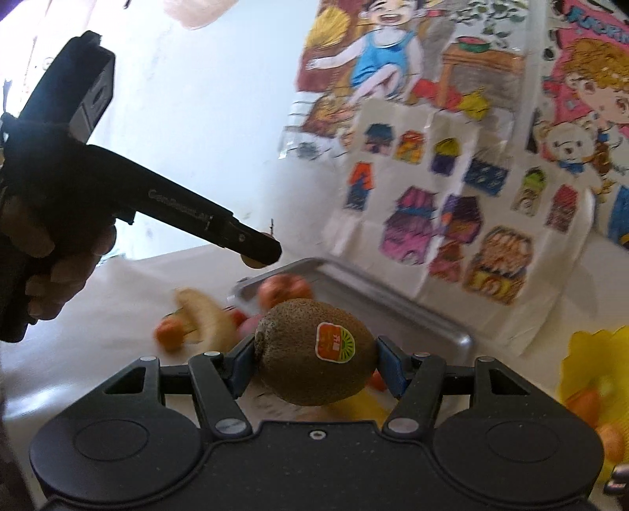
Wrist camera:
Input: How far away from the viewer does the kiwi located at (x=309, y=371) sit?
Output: 11.4 cm.
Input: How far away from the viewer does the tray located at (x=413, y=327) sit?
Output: 40.4 cm.
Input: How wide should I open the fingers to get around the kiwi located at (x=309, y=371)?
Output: 5.3 cm.
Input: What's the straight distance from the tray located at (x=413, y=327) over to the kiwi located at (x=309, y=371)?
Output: 32.5 cm.
